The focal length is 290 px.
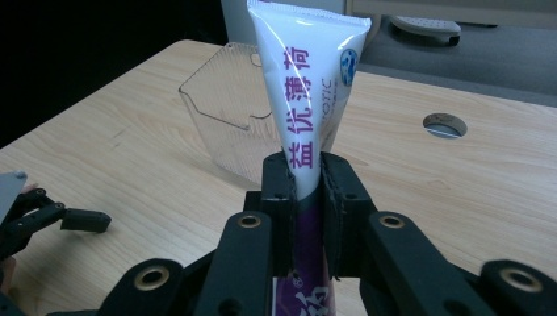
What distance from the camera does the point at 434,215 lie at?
0.893 ft

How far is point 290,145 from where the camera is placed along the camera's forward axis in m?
0.09

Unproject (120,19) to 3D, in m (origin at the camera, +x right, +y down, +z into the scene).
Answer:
(-0.792, -0.695, 1.422)

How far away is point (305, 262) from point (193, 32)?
1.65 metres

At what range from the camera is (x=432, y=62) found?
1526mm

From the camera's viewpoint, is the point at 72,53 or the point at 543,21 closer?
the point at 543,21

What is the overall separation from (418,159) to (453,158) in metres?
0.04

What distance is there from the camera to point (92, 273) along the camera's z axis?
0.27 m

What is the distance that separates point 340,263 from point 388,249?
0.072 ft

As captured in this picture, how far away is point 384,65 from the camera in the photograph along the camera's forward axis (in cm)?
156.9

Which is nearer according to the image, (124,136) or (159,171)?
(159,171)

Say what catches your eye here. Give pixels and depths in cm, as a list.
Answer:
- white-and-purple toothpaste tube (305, 99): 8.5 cm

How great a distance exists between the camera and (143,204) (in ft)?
1.05

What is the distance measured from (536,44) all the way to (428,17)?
834mm

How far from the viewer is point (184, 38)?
5.009ft

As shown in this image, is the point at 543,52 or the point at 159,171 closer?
the point at 159,171

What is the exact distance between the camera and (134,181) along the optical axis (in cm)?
34.8

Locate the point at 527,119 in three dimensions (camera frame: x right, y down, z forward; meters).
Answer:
(0.306, -0.047, 0.348)
